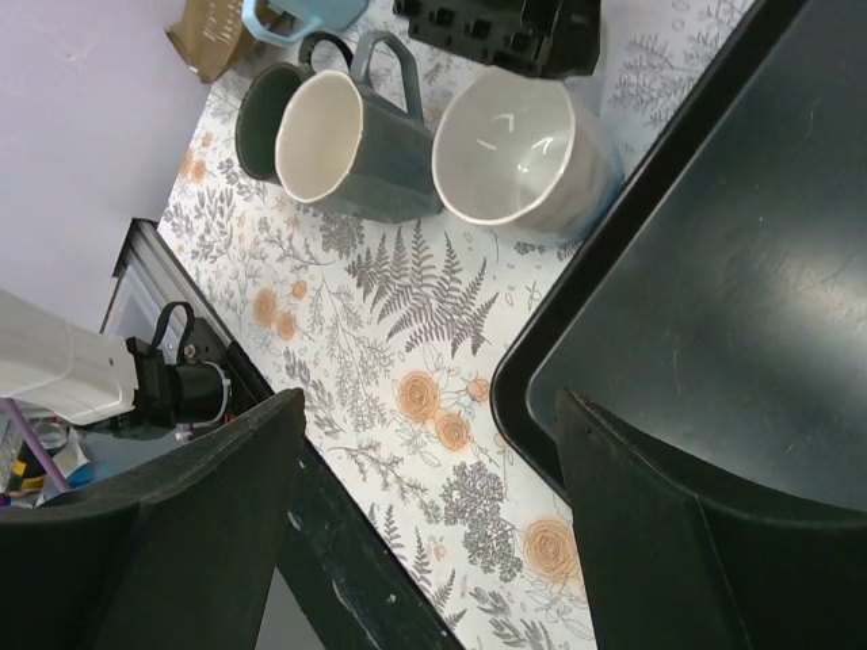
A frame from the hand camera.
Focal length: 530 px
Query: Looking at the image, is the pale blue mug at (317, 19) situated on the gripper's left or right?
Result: left
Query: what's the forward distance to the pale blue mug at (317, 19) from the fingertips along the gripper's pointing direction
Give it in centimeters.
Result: 42.1
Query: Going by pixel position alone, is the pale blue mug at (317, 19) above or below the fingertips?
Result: above
